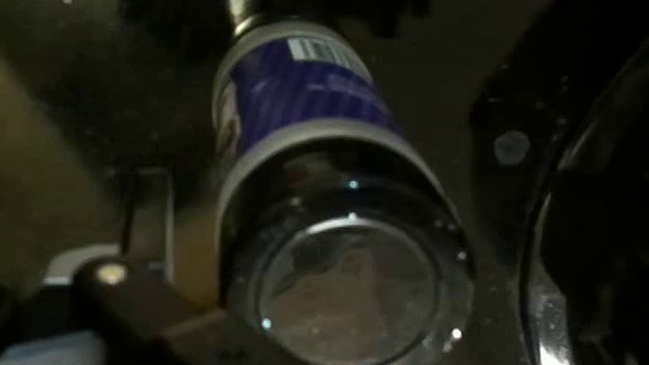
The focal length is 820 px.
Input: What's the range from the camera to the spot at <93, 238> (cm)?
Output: Around 25.7 cm
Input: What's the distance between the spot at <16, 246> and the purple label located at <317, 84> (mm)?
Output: Around 127 mm
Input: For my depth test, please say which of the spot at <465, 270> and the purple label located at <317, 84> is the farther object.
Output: The purple label located at <317, 84>
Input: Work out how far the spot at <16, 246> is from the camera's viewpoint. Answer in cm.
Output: Around 25.4 cm
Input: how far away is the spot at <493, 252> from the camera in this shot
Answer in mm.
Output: Around 277 mm
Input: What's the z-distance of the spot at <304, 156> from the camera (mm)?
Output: Around 156 mm
